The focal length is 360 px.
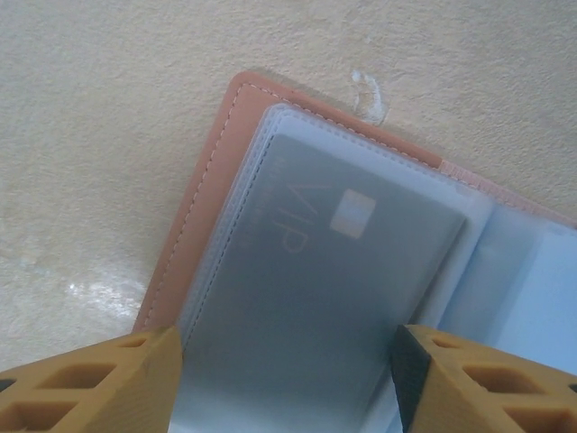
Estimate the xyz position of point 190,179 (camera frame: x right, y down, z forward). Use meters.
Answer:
(-0.026, -0.009, 0.098)

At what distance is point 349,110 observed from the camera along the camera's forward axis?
0.315ft

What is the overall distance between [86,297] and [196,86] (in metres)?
0.068

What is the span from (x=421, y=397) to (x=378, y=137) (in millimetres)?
64

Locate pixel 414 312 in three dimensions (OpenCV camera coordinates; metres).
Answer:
(0.034, 0.026, 0.095)

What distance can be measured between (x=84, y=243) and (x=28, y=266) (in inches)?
0.70

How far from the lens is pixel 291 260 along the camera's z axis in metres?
0.093

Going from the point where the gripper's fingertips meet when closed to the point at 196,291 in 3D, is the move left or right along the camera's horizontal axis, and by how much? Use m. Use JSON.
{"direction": "left", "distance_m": 0.025}

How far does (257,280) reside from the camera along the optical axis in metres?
0.094

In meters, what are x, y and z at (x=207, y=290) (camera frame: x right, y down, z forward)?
(-0.021, 0.021, 0.096)

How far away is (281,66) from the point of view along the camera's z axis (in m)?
0.095

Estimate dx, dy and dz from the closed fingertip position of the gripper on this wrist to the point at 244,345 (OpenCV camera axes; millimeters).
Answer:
(-12, 1, 1)

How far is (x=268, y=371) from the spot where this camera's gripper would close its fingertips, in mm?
10

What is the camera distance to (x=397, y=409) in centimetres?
9.7

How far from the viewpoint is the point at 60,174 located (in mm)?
97

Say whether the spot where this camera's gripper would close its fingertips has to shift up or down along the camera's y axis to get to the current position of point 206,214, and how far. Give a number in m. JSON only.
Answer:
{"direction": "up", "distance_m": 0.034}

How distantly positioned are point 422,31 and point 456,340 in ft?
0.259

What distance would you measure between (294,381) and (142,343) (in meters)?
0.041

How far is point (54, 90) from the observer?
9.5 centimetres

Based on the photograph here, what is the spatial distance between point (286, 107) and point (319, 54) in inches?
0.67

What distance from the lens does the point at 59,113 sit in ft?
0.313

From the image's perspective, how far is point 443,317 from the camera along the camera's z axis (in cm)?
9.5
